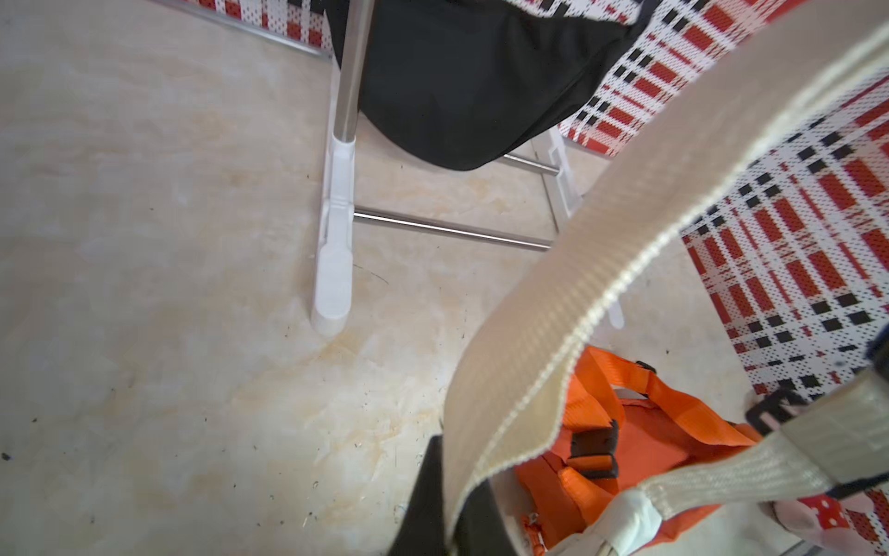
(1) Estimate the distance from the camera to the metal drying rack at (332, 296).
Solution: 28.4 cm
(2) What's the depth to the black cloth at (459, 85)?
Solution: 30.8 cm
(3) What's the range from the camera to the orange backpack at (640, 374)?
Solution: 42.1 cm
